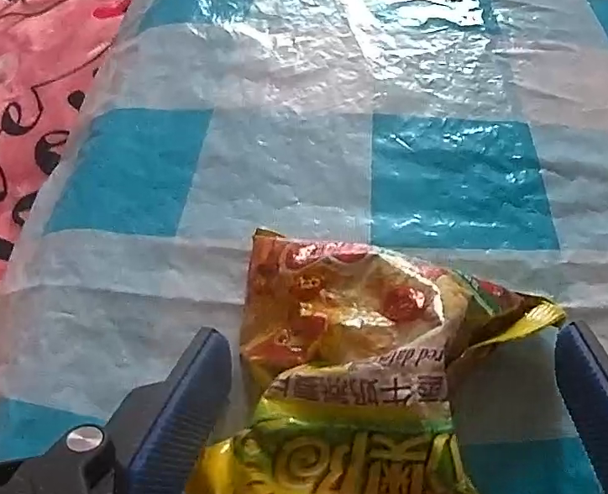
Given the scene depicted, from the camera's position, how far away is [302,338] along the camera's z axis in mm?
104

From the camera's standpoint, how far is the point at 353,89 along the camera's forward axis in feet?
0.597

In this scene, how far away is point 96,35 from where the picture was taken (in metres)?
0.383

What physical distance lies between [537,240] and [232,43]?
0.472 feet

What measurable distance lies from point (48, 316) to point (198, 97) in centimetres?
9.6

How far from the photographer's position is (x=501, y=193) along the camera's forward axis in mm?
153

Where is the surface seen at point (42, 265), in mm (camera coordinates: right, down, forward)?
(-85, 7, 151)

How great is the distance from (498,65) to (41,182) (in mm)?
272

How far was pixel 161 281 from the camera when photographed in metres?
0.143

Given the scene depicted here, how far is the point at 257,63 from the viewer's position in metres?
0.194

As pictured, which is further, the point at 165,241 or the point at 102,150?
the point at 102,150

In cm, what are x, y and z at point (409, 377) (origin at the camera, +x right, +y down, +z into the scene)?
(1.8, 2.3, 8.7)

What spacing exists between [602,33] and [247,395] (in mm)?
222

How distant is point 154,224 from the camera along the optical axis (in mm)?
154

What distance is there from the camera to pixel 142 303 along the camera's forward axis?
14.0cm

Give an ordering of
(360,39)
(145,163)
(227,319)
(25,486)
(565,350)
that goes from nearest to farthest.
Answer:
(25,486) → (565,350) → (227,319) → (145,163) → (360,39)

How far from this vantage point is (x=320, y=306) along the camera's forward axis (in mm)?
107

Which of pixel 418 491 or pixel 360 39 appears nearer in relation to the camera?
pixel 418 491

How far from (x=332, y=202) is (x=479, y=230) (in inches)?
1.77

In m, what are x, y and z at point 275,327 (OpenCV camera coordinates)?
(-0.007, 0.017, 0.111)

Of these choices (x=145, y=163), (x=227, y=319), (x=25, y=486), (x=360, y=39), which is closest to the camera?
(x=25, y=486)

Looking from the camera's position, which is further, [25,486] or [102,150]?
[102,150]

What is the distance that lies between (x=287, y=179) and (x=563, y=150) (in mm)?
96
